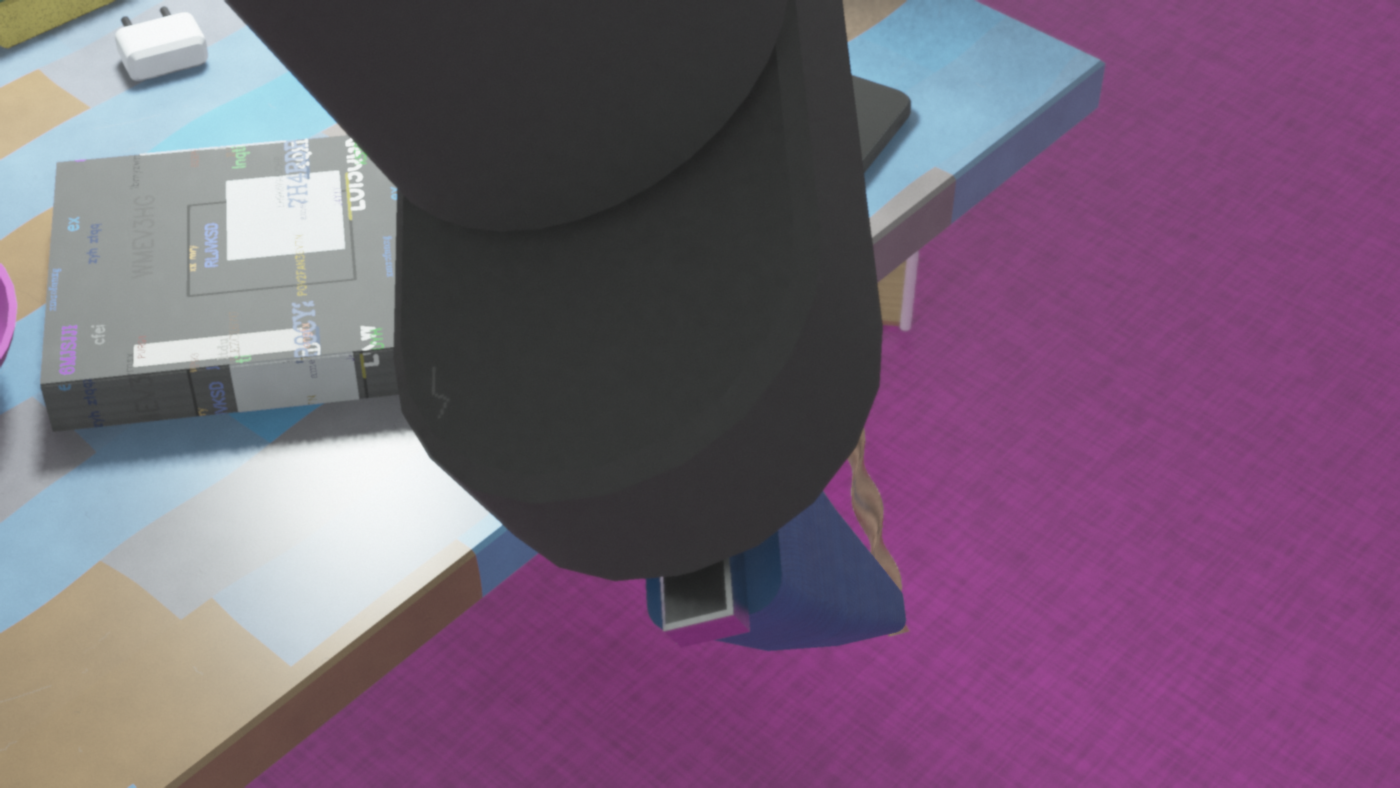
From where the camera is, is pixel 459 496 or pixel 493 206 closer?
pixel 493 206

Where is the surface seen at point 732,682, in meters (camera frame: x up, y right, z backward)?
(-0.261, 0.029, -1.949)

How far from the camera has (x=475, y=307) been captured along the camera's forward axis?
24.2 centimetres

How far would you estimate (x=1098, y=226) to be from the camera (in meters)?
2.413

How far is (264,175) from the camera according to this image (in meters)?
0.922

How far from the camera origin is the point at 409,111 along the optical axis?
0.223 meters

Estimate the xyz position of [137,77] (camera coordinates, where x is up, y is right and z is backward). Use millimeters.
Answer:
(148, -262, -1006)

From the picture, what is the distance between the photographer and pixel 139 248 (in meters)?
0.887

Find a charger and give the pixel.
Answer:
(161,45)

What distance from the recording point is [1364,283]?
2.349 meters

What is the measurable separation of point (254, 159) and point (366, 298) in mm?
106

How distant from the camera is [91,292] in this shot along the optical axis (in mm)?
867

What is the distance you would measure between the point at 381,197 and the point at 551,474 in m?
0.701

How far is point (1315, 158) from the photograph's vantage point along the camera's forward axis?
250.5 cm

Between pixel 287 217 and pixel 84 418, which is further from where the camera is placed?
pixel 287 217

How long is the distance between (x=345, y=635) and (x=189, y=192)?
0.238m

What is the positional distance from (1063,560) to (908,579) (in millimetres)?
152

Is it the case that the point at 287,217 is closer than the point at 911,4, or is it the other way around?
the point at 287,217
